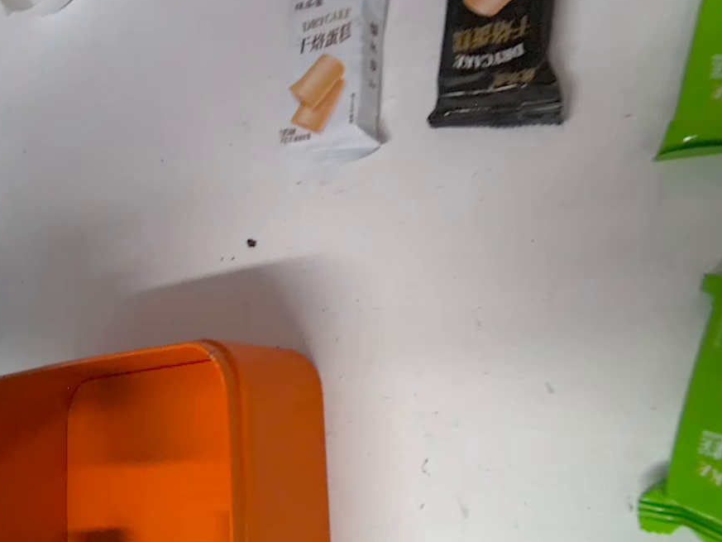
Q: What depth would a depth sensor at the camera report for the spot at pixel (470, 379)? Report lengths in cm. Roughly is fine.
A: 22 centimeters
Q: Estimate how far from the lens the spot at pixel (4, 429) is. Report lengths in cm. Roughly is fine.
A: 29 centimeters
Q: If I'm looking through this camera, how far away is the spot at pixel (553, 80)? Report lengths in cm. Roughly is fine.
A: 22 centimeters
